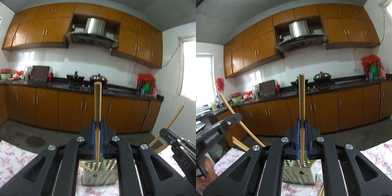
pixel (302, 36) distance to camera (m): 1.15
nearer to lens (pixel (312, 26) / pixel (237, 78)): pixel (312, 26)
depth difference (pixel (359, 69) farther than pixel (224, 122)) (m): 1.27
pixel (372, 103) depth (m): 1.01
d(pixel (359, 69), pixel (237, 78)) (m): 2.84
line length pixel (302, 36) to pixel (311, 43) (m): 0.30
